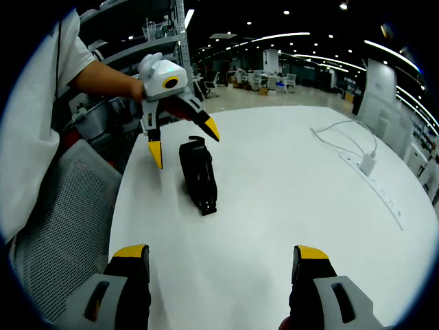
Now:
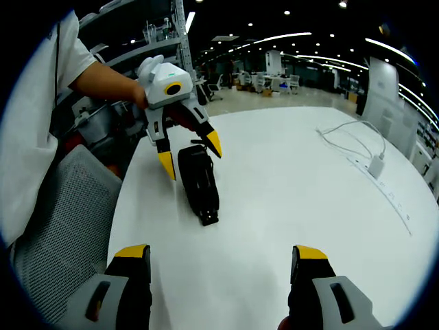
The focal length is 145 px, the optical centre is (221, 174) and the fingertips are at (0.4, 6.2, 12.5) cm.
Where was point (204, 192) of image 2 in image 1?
[203, 185]
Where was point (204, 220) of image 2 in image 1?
[204, 210]
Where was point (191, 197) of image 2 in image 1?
[190, 188]
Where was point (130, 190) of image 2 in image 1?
[130, 184]
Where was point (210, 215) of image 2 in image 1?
[209, 205]
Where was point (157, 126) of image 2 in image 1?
[151, 117]
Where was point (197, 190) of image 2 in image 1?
[197, 182]
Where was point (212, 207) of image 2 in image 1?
[211, 197]
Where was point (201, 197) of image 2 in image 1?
[200, 189]
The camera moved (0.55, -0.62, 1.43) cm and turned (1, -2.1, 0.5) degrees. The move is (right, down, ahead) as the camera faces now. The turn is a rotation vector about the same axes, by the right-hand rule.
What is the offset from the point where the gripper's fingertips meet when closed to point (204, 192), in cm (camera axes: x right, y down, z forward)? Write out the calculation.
Match in image 1: (203, 185)
Lens distortion: small
Without the rotation = (203, 185) rotated by (-1, 2.1, -0.5) degrees = (208, 188)
Shift in x = 208 - 204 = 4 px, too small to triangulate
Estimated depth ≈ 19.3 cm
Right of the camera = (x - centre x) × depth / focal length = (204 - 221) × 19.3 / 145 = -2.3 cm
Down from the camera = (y - centre y) × depth / focal length = (192 - 174) × 19.3 / 145 = 2.4 cm
Offset = (right, down, depth) - fingertips = (-2.3, 2.4, 19.3) - (0.4, 6.2, 12.5) = (-2.7, -3.8, 6.8) cm
Would the fingertips close on that exact spot? no
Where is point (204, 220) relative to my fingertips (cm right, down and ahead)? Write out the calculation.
Match in image 1: (204, 210)
Lens distortion: small
Without the rotation = (204, 210) rotated by (-1, 2.1, -0.5) degrees = (210, 213)
Shift in y = 213 - 220 = -7 px, too small to triangulate
Estimated depth ≈ 20.0 cm
Right of the camera ≈ -2.4 cm
Down from the camera ≈ 6.6 cm
Offset = (right, down, depth) - fingertips = (-2.4, 6.6, 20.0) - (0.4, 6.2, 12.5) = (-2.8, 0.4, 7.5) cm
Would the fingertips close on that exact spot? no
